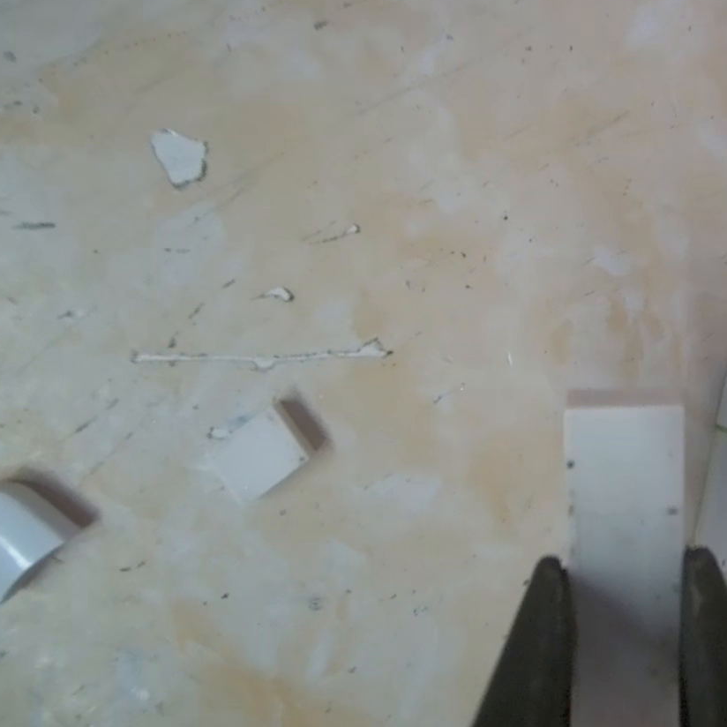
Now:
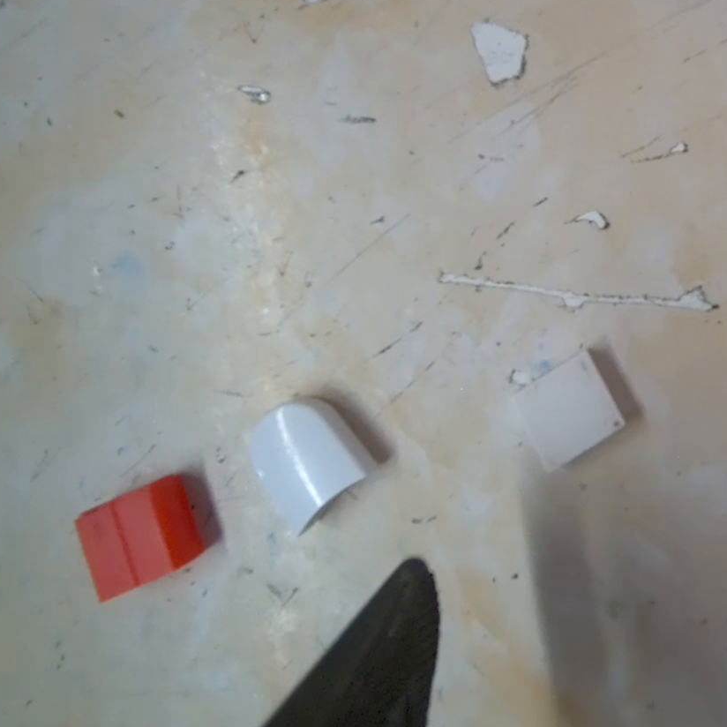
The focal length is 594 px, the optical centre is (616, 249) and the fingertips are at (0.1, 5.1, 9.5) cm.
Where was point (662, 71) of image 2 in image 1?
[333, 167]
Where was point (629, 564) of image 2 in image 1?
[327, 565]
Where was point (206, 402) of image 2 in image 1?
out of view
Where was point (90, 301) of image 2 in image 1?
out of view
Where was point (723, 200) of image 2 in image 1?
[391, 268]
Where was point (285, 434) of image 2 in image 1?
out of view
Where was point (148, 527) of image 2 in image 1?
out of view
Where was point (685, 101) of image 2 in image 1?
[356, 190]
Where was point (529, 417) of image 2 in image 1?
[223, 465]
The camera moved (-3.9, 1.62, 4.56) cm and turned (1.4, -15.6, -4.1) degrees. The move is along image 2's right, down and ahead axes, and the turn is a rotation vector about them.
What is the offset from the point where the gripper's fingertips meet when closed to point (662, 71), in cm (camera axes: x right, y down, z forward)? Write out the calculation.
Same point in image 1: (333, 167)
Lens distortion: small
With the camera's turn undone = (333, 167) rotated by (-1.4, 15.6, 4.1) degrees = (518, 175)
Parallax in x = 518 - 662 = -144 px
Pixels from centre = 518 - 616 = -98 px
Depth = (focal length * move right - pixels from centre * move ahead) / parallax = (594 * (-3.9) - (-98) * 4.56) / (-144) = (-2316.6 - (-446.88)) / (-144) = -1869.72 / (-144) = 13.0 cm
Right of the camera ≈ 1.0 cm
Down from the camera ≈ -3.6 cm
Offset = (right, down, depth) - fingertips = (1.0, -3.6, 13.0) - (0.1, 5.1, 9.5) = (0.9, -8.7, 3.5) cm
If I closed now, would that point be between the fingertips? no
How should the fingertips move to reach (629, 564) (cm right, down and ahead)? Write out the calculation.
Same point in image 1: (327, 565)
Lens distortion: small
With the camera's turn undone = (327, 565) rotated by (-1.4, 15.6, 4.1) degrees = (485, 540)
Parallax in x = 485 - 629 = -144 px
Pixels from centre = 485 - 616 = -131 px
Depth = (focal length * move right - pixels from centre * move ahead) / parallax = (594 * (-3.9) - (-131) * 4.56) / (-144) = (-2316.6 - (-597.36)) / (-144) = -1719.24 / (-144) = 11.9 cm
Right of the camera ≈ 0.3 cm
Down from the camera ≈ 5.9 cm
Offset = (right, down, depth) - fingertips = (0.3, 5.9, 11.9) - (0.1, 5.1, 9.5) = (0.2, 0.8, 2.4) cm
If I closed now, would that point be between the fingertips? no
